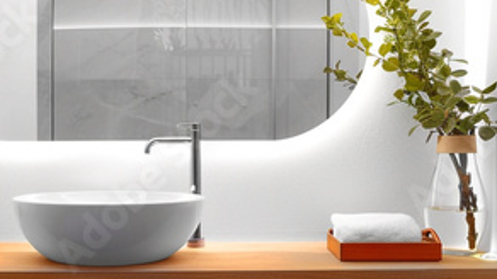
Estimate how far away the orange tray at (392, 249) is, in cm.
154.6
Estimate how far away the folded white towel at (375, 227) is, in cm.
155.3
